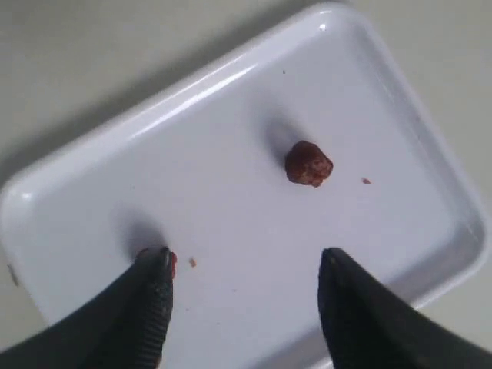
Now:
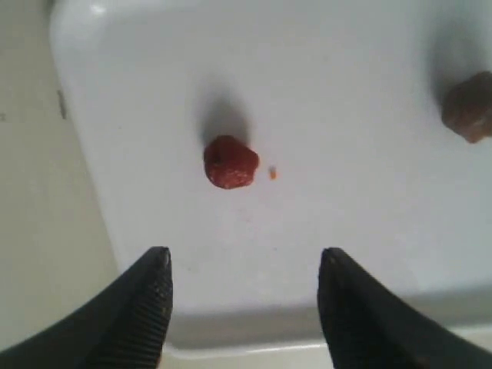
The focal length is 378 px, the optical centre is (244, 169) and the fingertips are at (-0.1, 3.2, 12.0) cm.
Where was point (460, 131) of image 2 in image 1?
[301, 182]
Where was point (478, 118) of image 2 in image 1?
[304, 171]
